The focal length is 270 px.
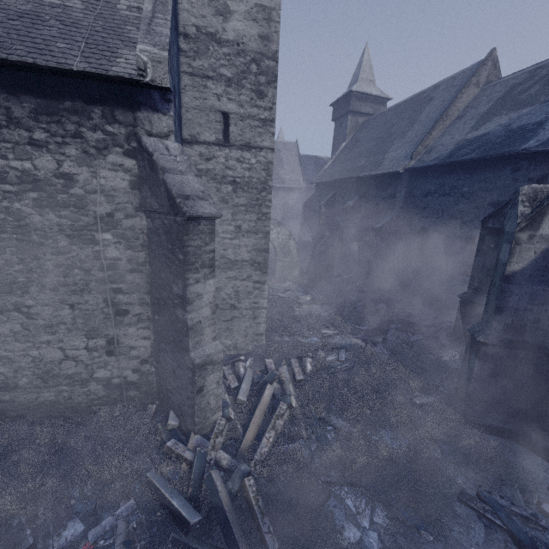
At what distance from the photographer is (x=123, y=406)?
6293 millimetres

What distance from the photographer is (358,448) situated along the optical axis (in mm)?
5609

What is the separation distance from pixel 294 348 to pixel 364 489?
15.7 ft

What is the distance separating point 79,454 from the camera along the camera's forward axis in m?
5.48

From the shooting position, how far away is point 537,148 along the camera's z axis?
366 inches

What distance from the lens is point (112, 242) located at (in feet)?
17.6

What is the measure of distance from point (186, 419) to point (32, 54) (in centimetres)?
661

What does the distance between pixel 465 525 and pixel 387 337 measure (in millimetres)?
6222

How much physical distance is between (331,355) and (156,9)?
9605mm

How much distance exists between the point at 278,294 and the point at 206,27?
11.2 meters

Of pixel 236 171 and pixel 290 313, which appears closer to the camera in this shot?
pixel 236 171

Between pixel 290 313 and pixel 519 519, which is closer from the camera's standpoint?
pixel 519 519

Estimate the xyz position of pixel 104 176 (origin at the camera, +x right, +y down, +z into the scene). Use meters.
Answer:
(-3.14, -1.81, 5.06)

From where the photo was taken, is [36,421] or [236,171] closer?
[36,421]

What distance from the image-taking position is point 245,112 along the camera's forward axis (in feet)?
24.6

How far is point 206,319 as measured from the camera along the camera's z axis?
5.12 metres

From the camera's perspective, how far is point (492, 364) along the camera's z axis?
616 centimetres

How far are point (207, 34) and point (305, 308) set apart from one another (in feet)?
35.3

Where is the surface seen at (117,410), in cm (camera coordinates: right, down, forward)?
(-349, 301, 608)

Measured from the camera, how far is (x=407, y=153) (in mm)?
16094

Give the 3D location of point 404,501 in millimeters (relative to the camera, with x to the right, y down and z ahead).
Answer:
(2184, 3813, 4613)

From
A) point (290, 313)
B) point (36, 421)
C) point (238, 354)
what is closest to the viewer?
point (36, 421)

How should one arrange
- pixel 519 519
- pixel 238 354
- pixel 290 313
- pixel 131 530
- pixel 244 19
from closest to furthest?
pixel 131 530
pixel 519 519
pixel 244 19
pixel 238 354
pixel 290 313
